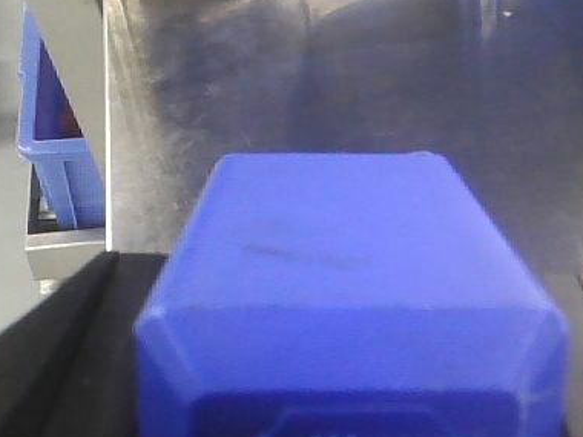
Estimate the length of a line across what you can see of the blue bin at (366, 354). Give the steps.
Physical size ≈ 4.2 cm
Edge pixels: (138, 354), (565, 354)
Size in the image = 565 − 138 = 427 px
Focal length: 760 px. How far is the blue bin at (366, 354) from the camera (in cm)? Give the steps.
Distance = focal length × physical size / size in the image = 760 × 4.2 / 427 = 7.5 cm
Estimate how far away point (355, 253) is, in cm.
8.8
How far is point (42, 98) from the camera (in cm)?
82.2
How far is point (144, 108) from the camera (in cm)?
43.9
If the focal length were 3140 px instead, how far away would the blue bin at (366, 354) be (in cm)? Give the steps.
Distance = focal length × physical size / size in the image = 3140 × 4.2 / 427 = 30.9 cm
